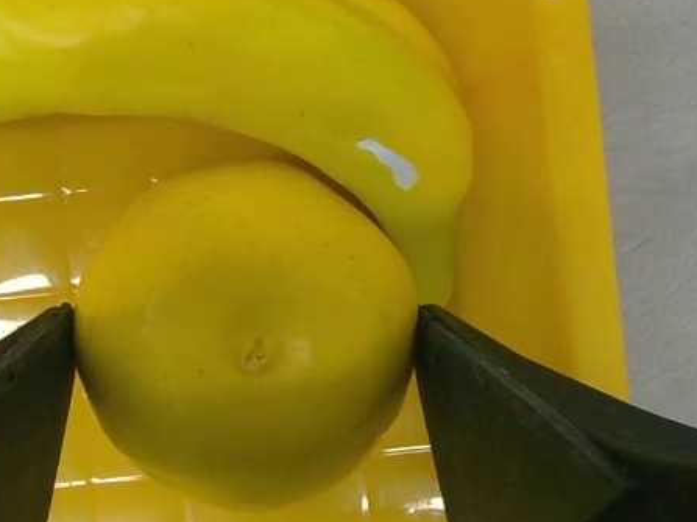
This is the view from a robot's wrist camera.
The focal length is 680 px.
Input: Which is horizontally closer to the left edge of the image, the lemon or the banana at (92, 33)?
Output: The banana
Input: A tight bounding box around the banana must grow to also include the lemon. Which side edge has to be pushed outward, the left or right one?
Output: Right
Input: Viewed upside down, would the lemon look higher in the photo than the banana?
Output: Yes
